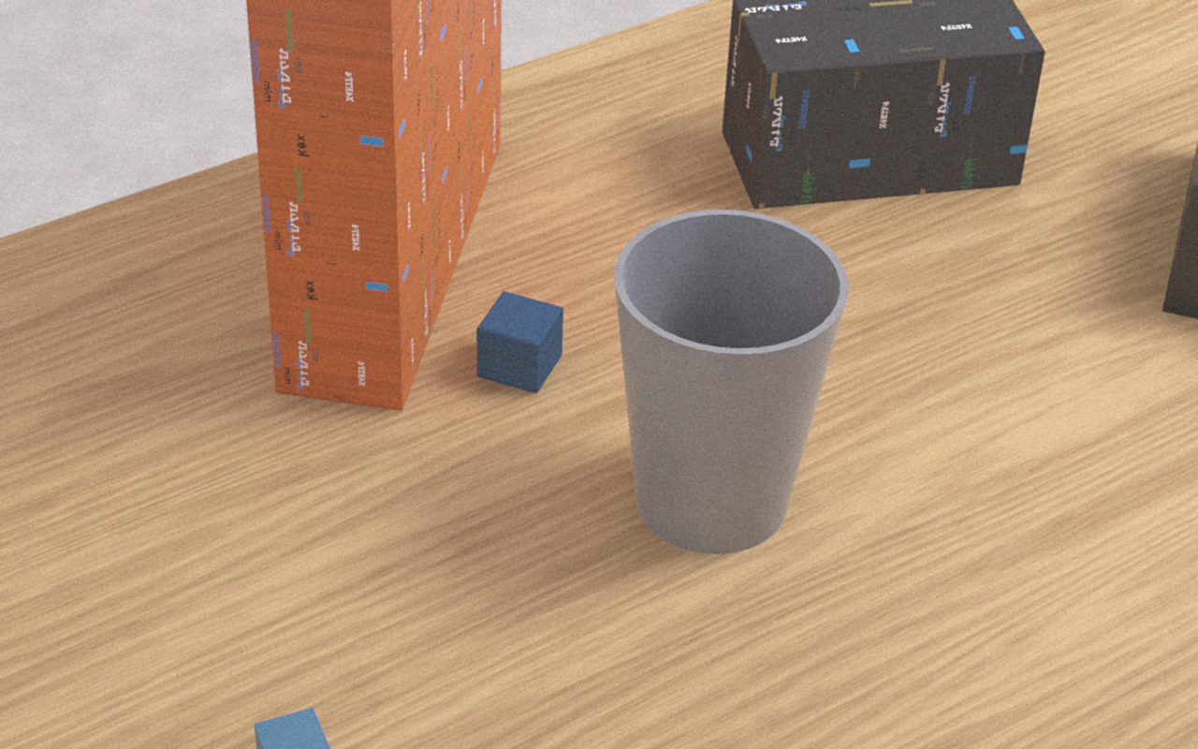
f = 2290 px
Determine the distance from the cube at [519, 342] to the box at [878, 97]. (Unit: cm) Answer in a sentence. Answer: That's roughly 20.9cm.
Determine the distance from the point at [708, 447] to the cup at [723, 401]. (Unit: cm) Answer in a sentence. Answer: That's roughly 2.5cm.
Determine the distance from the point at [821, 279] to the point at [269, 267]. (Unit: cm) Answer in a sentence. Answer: That's roughly 21.4cm.
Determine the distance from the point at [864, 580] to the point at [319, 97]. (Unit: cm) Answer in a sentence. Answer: That's roughly 26.9cm.
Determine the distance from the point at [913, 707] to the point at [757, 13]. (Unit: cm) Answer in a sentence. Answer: That's roughly 35.3cm.
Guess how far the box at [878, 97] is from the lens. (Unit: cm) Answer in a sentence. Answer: It's about 100.7cm away.
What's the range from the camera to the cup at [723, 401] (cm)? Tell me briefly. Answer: About 80.3cm from the camera.
